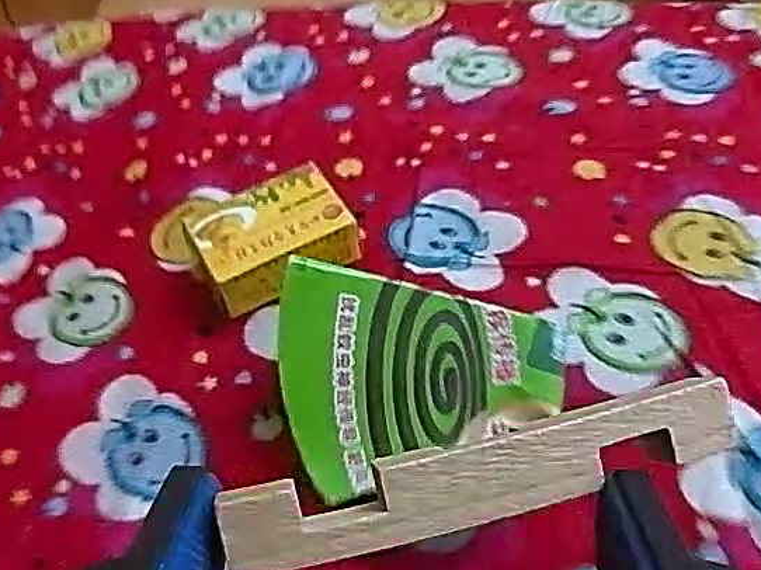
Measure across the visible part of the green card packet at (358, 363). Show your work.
True size ≈ 5.1 cm
Edge pixels: (282, 396), (494, 306)
Apparent size = √((494 - 282)² + (396 - 306)²) = 230 px
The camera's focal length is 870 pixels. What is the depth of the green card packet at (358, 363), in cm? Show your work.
Distance from the camera = focal length · true size / apparent size = 870 · 5.1 / 230 = 19.3 cm
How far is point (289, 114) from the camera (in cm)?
29.3
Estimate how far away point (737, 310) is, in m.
0.207
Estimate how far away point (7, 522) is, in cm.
18.4
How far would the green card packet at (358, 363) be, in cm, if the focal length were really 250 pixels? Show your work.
Distance from the camera = focal length · true size / apparent size = 250 · 5.1 / 230 = 5.5 cm
